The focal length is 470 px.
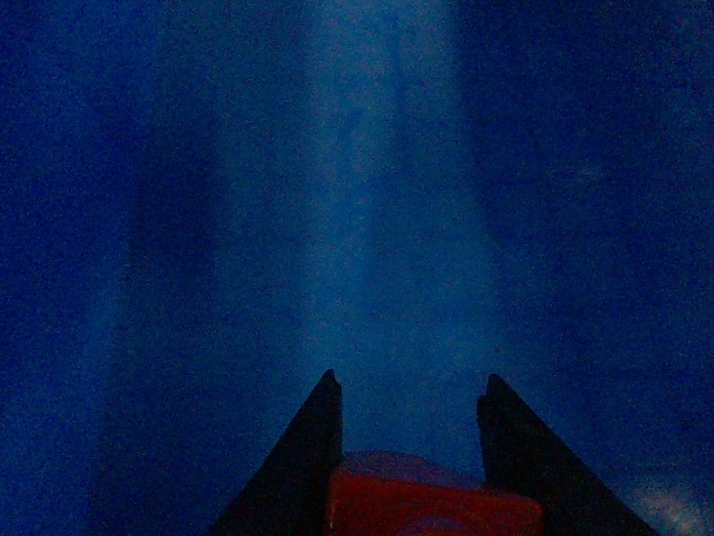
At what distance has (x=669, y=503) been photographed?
184 millimetres

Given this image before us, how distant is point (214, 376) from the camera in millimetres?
199

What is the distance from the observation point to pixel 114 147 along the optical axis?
23.8 cm

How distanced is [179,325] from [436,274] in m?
0.117

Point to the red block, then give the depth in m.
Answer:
(429,516), 0.064 m

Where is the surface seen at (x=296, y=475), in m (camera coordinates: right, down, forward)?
(-0.009, 0.030, 0.068)

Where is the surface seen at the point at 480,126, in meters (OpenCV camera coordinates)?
(0.066, -0.076, 0.251)

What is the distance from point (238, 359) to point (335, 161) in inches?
4.24

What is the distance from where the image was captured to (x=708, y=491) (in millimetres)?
186

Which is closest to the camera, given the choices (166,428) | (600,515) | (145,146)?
(600,515)

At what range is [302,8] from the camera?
10.90 inches

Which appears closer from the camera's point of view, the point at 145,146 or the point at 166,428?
the point at 166,428

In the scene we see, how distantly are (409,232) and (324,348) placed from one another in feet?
0.225

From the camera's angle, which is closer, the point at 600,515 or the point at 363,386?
the point at 600,515

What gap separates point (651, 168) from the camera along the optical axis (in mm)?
246

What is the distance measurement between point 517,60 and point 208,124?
0.176 m

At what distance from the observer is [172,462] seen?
0.186 m

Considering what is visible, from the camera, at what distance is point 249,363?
0.658ft
